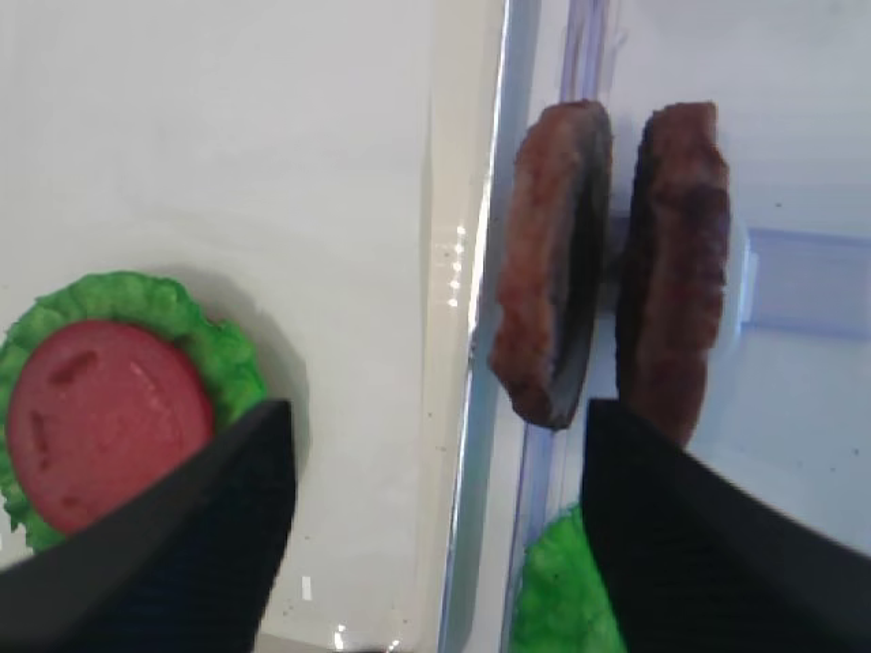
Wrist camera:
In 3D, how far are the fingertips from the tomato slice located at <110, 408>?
My estimate: 16.6 centimeters.
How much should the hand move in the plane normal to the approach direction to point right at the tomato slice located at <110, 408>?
Move the gripper 11.6 centimeters left and 5.4 centimeters down.
